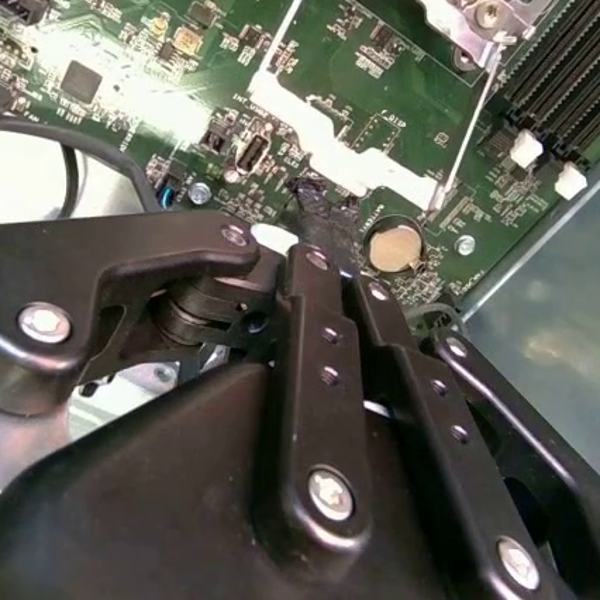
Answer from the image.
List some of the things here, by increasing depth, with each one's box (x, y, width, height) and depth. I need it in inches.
1. black square chip: [189, 1, 28, 27]; 6.6 in
2. black square chip: [61, 61, 42, 43]; 7.1 in
3. black cable: [56, 144, 26, 76]; 7.9 in
4. black cable: [404, 303, 62, 32]; 8.8 in

